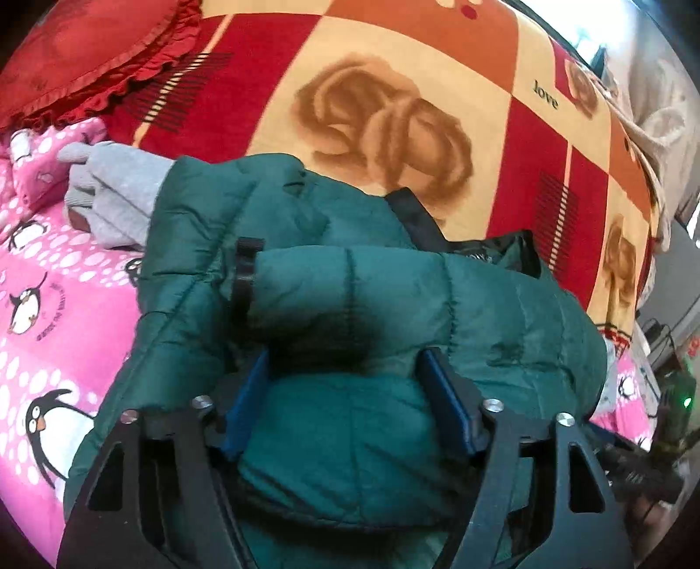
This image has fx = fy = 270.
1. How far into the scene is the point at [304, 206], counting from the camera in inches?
6.4
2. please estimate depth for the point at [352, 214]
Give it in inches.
7.4
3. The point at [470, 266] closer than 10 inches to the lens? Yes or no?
Yes.
